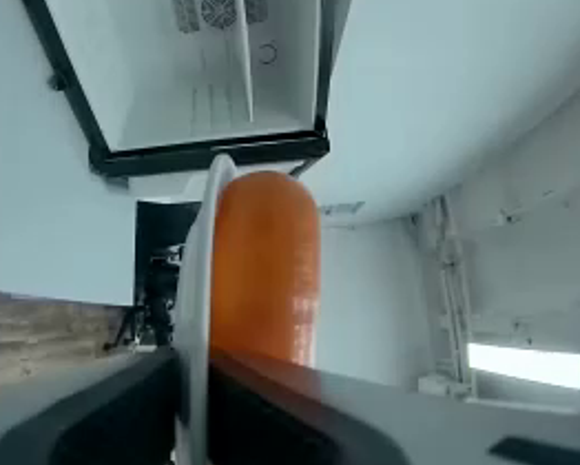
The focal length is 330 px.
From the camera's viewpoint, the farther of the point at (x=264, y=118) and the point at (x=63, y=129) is the point at (x=264, y=118).
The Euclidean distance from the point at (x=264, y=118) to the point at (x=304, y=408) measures 64.6 cm.
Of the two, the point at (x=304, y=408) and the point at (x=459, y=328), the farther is the point at (x=459, y=328).
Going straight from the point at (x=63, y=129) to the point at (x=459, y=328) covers 413.4 cm.
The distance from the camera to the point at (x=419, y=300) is 426.1 cm.
